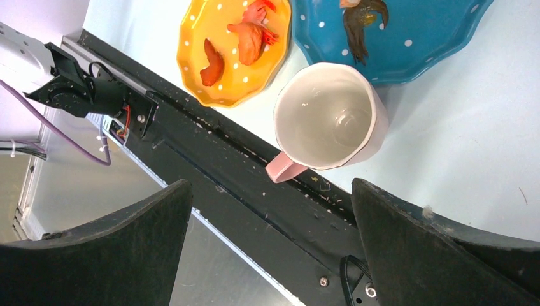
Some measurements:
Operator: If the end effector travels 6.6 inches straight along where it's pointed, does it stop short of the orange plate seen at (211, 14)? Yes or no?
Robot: Yes
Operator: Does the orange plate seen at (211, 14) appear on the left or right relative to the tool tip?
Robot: Left
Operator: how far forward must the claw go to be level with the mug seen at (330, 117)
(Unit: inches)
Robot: Around 5.3 inches
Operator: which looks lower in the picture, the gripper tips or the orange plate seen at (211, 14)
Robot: The gripper tips
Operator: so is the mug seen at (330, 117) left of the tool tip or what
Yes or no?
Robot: No
